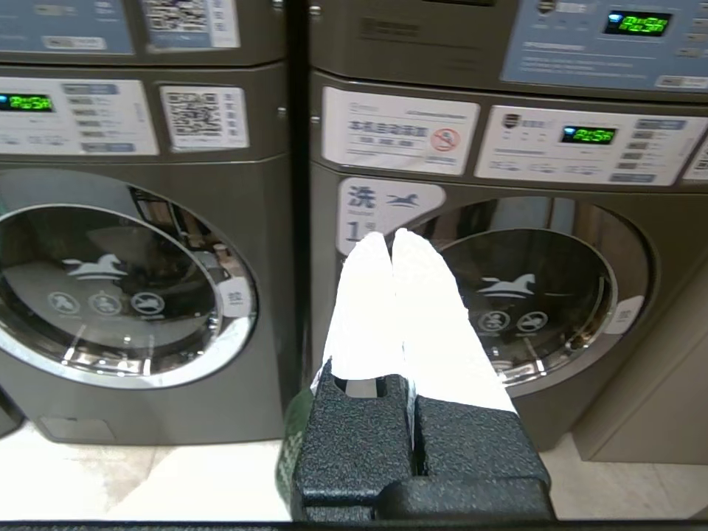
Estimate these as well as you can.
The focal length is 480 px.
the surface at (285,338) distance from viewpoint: 98.6 cm
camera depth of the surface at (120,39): 54.4 cm
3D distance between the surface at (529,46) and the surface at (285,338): 68.3 cm
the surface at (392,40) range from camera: 54.2 cm
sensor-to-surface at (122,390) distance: 104.0 cm
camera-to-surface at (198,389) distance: 105.7 cm
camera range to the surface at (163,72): 57.8 cm
